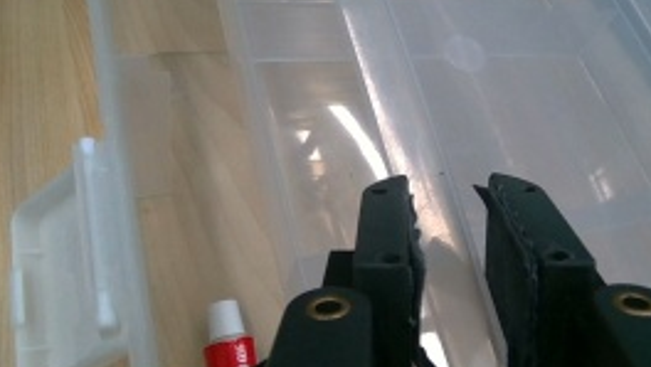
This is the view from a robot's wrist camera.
Which sits closer to the camera, the surface at (x=30, y=153) or the surface at (x=558, y=318), in this frame?
Answer:
The surface at (x=558, y=318) is closest.
what is distance of the surface at (x=166, y=264) to the camera
Roughly is fine.
Answer:
The camera is 27 centimetres from the surface at (x=166, y=264).
is the camera less than 40 centimetres away from the surface at (x=75, y=338)
Answer:
Yes.
the surface at (x=1, y=30) or the surface at (x=1, y=210) nearer to camera
Answer:
Looks like the surface at (x=1, y=210).
camera to the surface at (x=18, y=77) distance pls
Roughly is fine.
Answer:
Roughly 30 centimetres.
